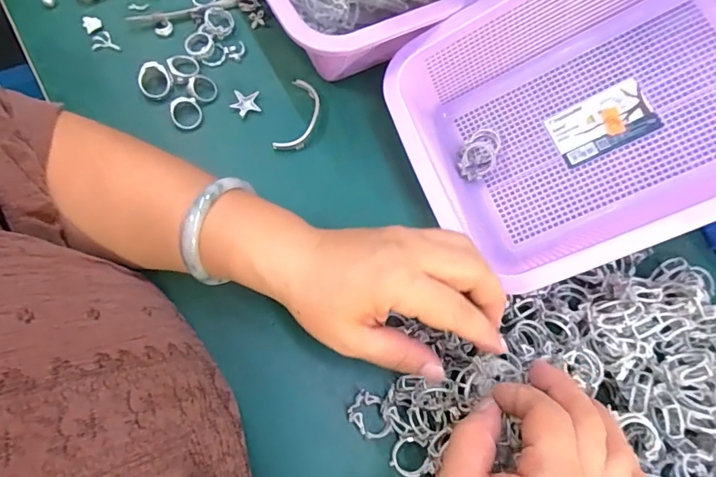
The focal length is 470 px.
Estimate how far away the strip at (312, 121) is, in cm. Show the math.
Endpoints: (306, 81), (283, 151)
Real span ≈ 5.9 cm
Apparent span = √((306 - 283)² + (151 - 81)²) = 74 px
Distance from the camera = focal length × real span / apparent span = 470 × 5.9 / 74 = 37.5 cm
